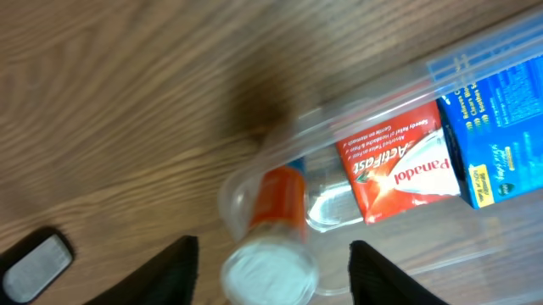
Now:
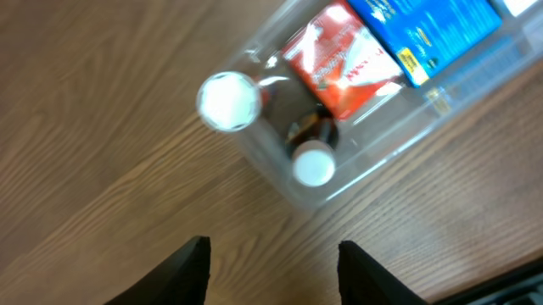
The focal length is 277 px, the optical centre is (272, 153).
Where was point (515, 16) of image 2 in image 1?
out of view
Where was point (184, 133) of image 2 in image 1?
[172, 169]
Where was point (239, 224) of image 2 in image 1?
[215, 279]
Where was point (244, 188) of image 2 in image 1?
[231, 245]
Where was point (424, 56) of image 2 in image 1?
[500, 179]
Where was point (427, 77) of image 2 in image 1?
[492, 201]
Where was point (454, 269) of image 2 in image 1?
out of view
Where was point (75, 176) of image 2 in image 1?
[17, 181]
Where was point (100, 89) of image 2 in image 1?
[70, 87]
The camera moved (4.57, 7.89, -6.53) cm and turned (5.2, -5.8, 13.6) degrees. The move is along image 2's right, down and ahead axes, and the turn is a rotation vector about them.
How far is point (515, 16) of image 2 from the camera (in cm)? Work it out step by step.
In image 1: out of view, so can't triangulate
Depth by eye ≈ 22.2 cm
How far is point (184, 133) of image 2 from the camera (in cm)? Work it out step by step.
In image 1: (172, 169)
Lens distortion: small
Corrected for the turn = (172, 169) rotated by (-5.2, 5.8, -13.6) degrees = (211, 213)
Disparity in y = 213 − 133 = 80 px
Pixels from centre = 213 − 153 = 60 px
Depth = (focal length × move down − pixels from centre × move ahead) ÷ disparity = (277 × 7.89 − 60 × (-6.53)) ÷ 80 = (2185.53 − (-391.8)) ÷ 80 = 2577.33 ÷ 80 = 32.2 cm
